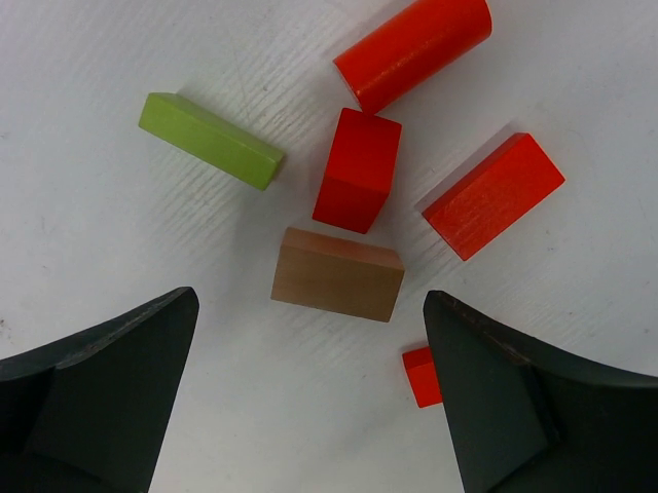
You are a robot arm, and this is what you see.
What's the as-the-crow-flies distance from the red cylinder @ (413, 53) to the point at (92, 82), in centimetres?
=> 12.3 cm
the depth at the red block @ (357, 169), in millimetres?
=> 148 mm
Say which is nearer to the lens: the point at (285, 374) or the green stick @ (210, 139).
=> the green stick @ (210, 139)
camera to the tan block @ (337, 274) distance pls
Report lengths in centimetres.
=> 15.6 cm
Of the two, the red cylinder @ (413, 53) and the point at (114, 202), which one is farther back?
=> the point at (114, 202)
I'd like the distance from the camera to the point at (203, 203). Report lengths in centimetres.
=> 17.2 cm
